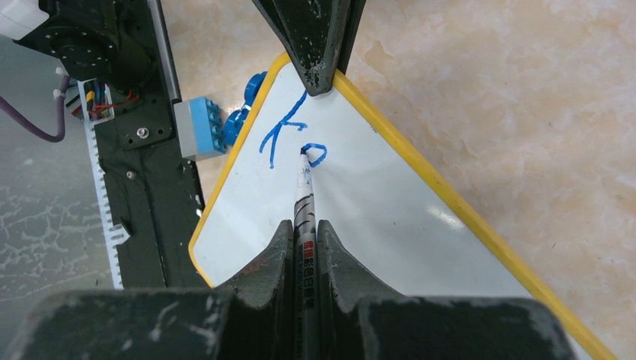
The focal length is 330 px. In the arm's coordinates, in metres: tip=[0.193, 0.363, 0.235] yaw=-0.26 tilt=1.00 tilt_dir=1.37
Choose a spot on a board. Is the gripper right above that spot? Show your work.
Board: pixel (412, 229)
Going straight down, the gripper lands at: (331, 225)
Error right in the image ≈ 0.050 m
Error up in the image ≈ -0.001 m
Image right, in the arm's axes = (cos(yaw), sin(yaw)) = (cos(-0.26), sin(-0.26)) = (0.966, -0.257)
Image up, in the arm's axes = (-sin(yaw), cos(yaw)) = (0.257, 0.966)
Move = error right × image right + error up × image up = 0.050 × (0.966, -0.257) + (-0.001) × (0.257, 0.966) = (0.048, -0.014) m
Target = tip + move = (0.193, 0.363) + (0.048, -0.014) = (0.241, 0.349) m
Length of the move = √(0.048² + (-0.014)²) = 0.050 m
Lined up (within 0.02 m)? 0.050 ≥ 0.02, so no
